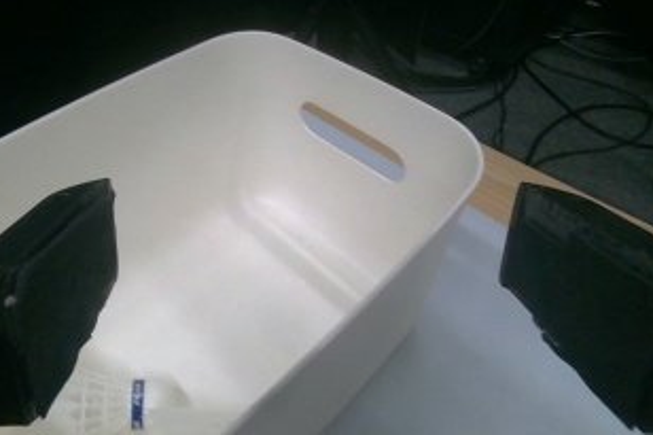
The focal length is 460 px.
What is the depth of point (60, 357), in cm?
7.1
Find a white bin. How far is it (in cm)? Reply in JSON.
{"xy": [291, 175], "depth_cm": 34.1}
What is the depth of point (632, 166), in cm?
121.5
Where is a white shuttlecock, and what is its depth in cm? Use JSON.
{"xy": [104, 406], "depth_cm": 24.4}
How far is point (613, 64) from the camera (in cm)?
151.8
